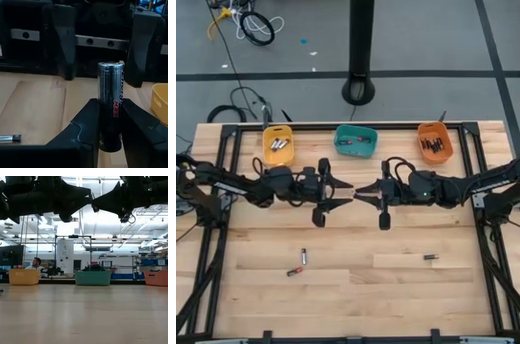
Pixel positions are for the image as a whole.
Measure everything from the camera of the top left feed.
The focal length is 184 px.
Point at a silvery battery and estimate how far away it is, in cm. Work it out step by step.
Pixel: (111, 93)
Edge pixels: (110, 62), (110, 152)
Size in pixels = 152 - 62 = 90 px
True size ≈ 4.9 cm
Depth = focal length · true size / size in pixels = 184 · 4.9 / 90 = 10.0 cm
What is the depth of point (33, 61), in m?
0.17
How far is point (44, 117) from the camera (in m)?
0.41
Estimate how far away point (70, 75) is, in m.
0.10
